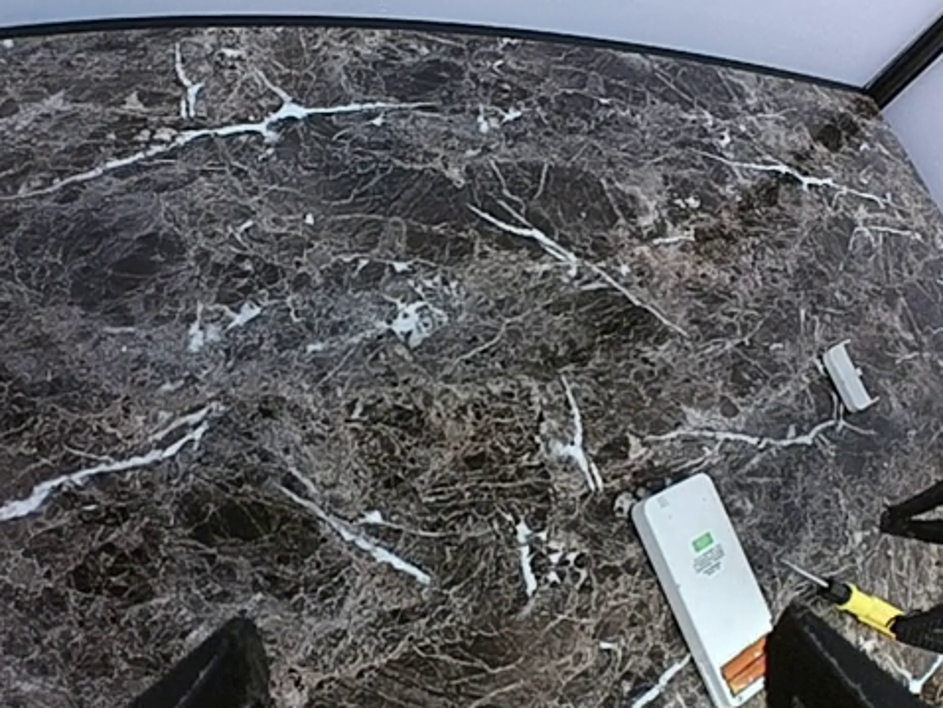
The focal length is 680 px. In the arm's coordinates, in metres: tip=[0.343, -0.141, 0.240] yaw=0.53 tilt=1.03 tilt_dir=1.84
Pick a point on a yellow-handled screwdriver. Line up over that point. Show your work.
Yellow-handled screwdriver: at (878, 614)
Spot straight below the gripper: (319, 659)
Error right in the image ≈ 0.362 m
Error up in the image ≈ 0.011 m
Image right, in the arm's axes = (cos(yaw), sin(yaw)) = (cos(0.53), sin(0.53)) = (0.863, 0.506)
Image up, in the arm's axes = (-sin(yaw), cos(yaw)) = (-0.506, 0.863)
Move = error right × image right + error up × image up = 0.362 × (0.863, 0.506) + 0.011 × (-0.506, 0.863) = (0.307, 0.193) m
Target = tip + move = (0.343, -0.141) + (0.307, 0.193) = (0.650, 0.052) m
Distance to move = √(0.307² + 0.193²) = 0.363 m
Already lined up (within 0.02 m)? 0.363 ≥ 0.02, so no
